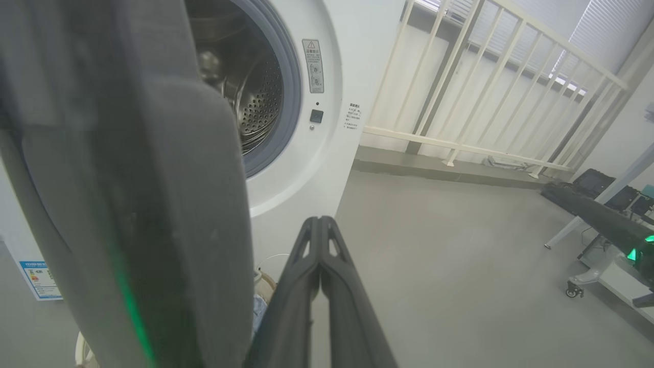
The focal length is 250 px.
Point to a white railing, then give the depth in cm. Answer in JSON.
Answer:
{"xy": [459, 101], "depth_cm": 136.7}

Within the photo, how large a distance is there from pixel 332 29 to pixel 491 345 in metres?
0.81

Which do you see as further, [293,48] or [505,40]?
[505,40]

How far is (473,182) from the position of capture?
154.6cm

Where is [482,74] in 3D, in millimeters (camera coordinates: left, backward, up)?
(-797, -1266, 520)

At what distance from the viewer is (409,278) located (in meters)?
0.76

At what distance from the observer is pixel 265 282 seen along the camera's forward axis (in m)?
0.51

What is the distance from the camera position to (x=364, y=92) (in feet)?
1.39

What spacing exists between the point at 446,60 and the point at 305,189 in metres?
1.17

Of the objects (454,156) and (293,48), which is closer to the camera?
(293,48)

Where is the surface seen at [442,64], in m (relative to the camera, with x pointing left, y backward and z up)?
(-0.591, -1.272, 0.571)

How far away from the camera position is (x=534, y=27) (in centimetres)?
115.2

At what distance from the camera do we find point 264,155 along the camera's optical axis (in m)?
0.45

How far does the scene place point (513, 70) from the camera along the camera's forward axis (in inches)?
49.70

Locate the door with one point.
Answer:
[127, 179]

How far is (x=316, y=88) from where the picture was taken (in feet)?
1.36

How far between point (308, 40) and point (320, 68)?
0.144ft

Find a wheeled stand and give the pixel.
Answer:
(598, 266)

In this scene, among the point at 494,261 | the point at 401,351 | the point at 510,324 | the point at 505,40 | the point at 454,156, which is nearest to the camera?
the point at 401,351

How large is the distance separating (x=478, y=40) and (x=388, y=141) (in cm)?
68.2
